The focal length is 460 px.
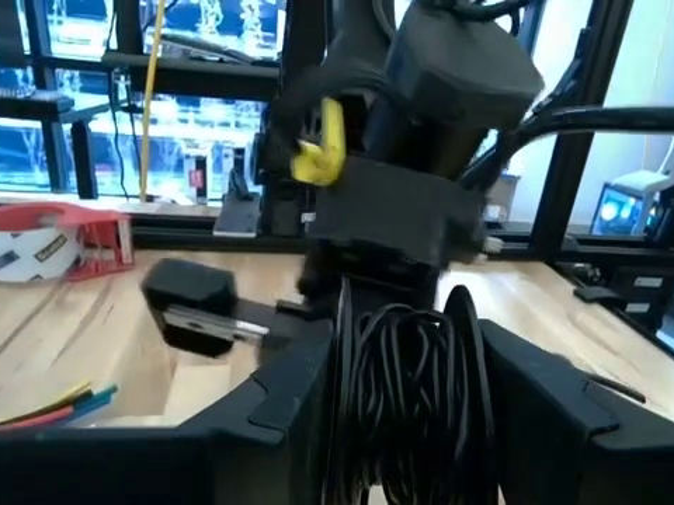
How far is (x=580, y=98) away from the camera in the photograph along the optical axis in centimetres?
54.2

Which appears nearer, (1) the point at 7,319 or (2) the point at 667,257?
(1) the point at 7,319

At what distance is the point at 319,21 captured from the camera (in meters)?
0.442

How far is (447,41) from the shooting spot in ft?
0.563

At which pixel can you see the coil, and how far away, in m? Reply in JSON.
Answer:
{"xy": [409, 379], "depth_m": 0.094}

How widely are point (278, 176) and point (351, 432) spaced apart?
470 mm

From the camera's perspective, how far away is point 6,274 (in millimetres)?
433

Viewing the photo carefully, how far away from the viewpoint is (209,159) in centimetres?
325.9

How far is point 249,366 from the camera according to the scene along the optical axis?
356 millimetres

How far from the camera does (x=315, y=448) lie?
0.070 m

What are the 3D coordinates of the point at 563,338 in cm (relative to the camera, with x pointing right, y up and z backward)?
(22.1, -8.4, -43.1)

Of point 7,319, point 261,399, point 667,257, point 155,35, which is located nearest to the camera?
point 261,399

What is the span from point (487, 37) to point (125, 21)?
90.2cm

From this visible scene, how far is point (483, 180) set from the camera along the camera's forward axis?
17.4 cm

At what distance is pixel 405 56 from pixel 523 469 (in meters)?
0.152

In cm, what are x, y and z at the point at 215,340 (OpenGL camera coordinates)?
(-5.6, -4.0, -21.0)

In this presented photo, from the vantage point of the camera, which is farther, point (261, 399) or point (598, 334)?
point (598, 334)

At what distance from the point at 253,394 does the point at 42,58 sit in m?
3.498
